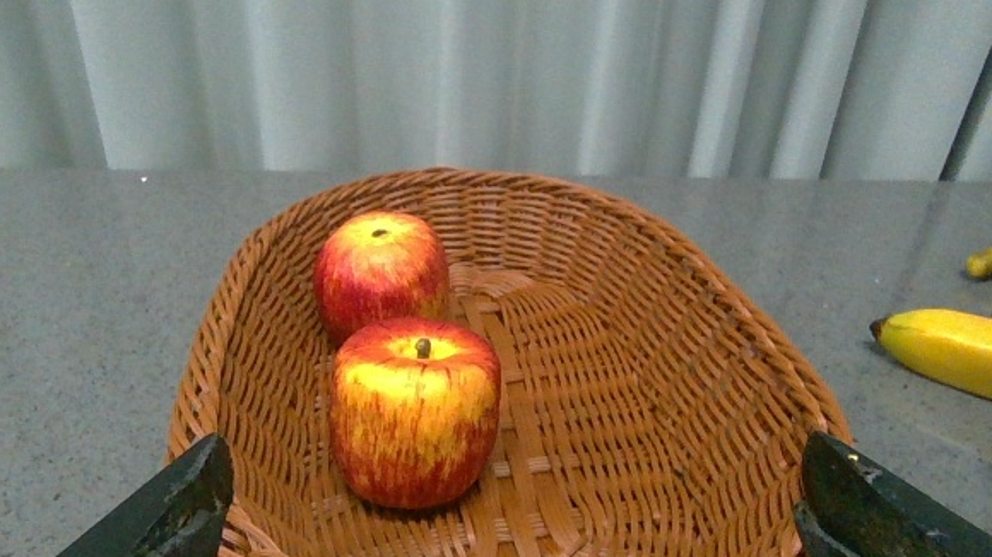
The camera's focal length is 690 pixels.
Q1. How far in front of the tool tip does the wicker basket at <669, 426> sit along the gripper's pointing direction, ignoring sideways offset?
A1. About 0.164 metres

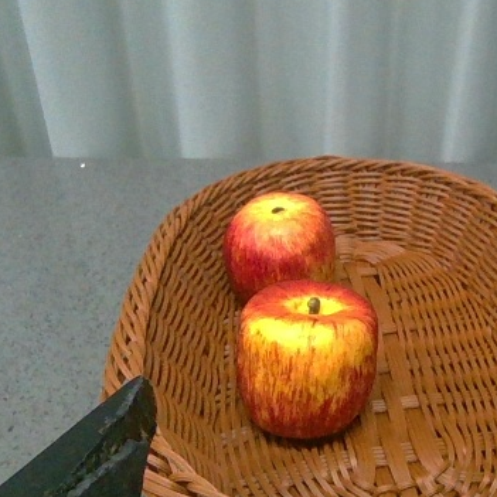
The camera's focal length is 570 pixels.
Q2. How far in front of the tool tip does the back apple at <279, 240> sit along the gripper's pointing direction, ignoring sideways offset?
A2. About 0.217 metres

